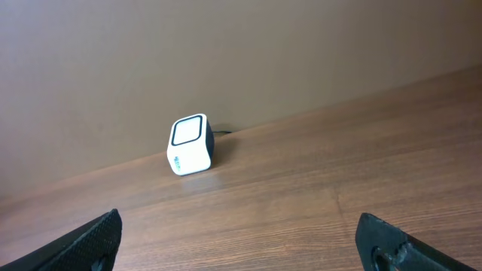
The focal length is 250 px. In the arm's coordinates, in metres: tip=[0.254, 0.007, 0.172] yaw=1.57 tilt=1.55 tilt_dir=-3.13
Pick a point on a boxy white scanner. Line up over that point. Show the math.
Boxy white scanner: at (191, 139)
Spot straight below the gripper: below the image
Offset right in the image ≈ -0.148 m
Offset up in the image ≈ 0.391 m
Image right, in the arm's axes = (cos(yaw), sin(yaw)) = (cos(1.57), sin(1.57)) = (0.001, 1.000)
Image up, in the arm's axes = (-sin(yaw), cos(yaw)) = (-1.000, 0.001)
Move = offset right × image right + offset up × image up = -0.148 × (0.001, 1.000) + 0.391 × (-1.000, 0.001) = (-0.391, -0.148) m
New position = tip + move = (0.254, 0.007) + (-0.391, -0.148) = (-0.137, -0.141) m
Distance to move = √((-0.391)² + (-0.148)²) = 0.418 m
Lined up before moving (within 0.02 m)? 0.418 ≥ 0.02, so no
